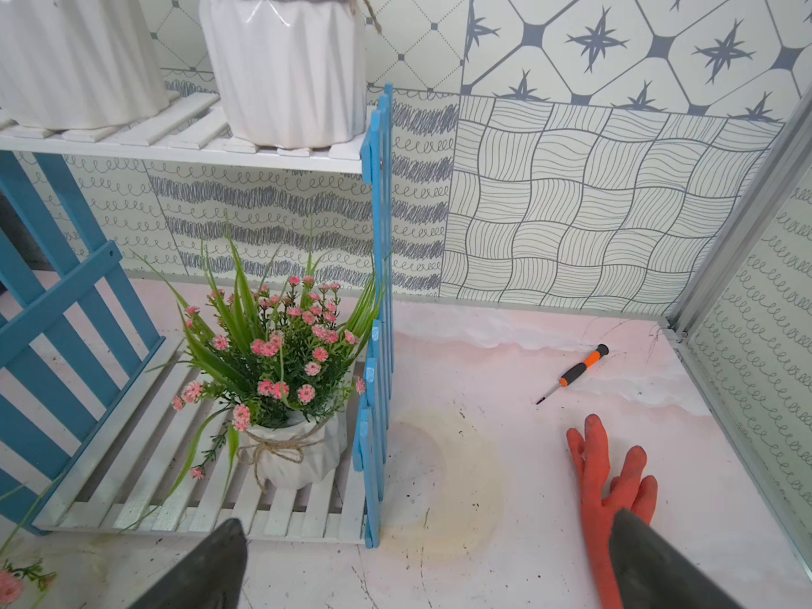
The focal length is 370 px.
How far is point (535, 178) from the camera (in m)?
0.485
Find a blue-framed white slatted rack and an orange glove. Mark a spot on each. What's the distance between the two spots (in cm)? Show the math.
Blue-framed white slatted rack: pixel (109, 475), depth ≈ 33.6 cm
Orange glove: pixel (632, 493), depth ≈ 34.1 cm
Gap in the image plane ≈ 47.8 cm
Depth gap = 34.1 − 33.6 = 0.5 cm
Straight-line distance = √(gap in the image plane² + depth gap²) = √(47.8² + 0.5²) = 47.8 cm
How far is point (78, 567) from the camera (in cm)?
30.2
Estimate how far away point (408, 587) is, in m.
0.308
